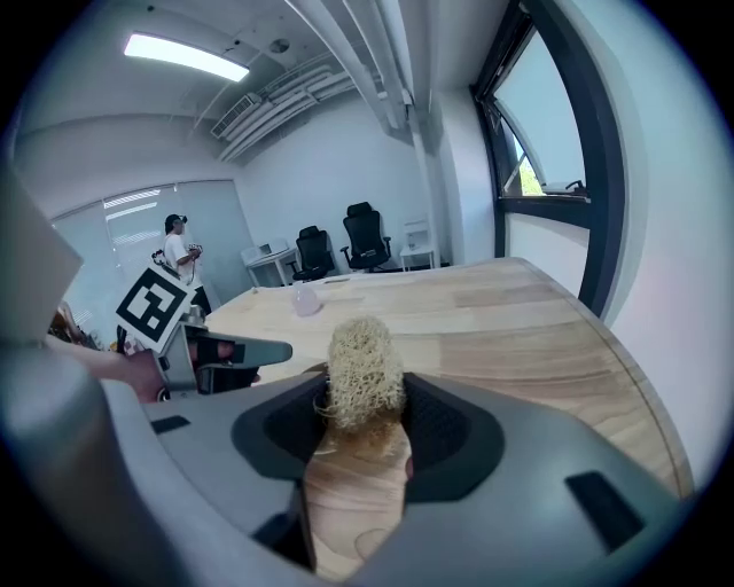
measured depth of the point at (337, 185) ... 7.3 ft
the point at (452, 209) distance from the point at (278, 194) ... 8.8 ft
nearer of the loofah scrubber at (362, 358) and the point at (489, 268) ... The loofah scrubber at (362, 358)
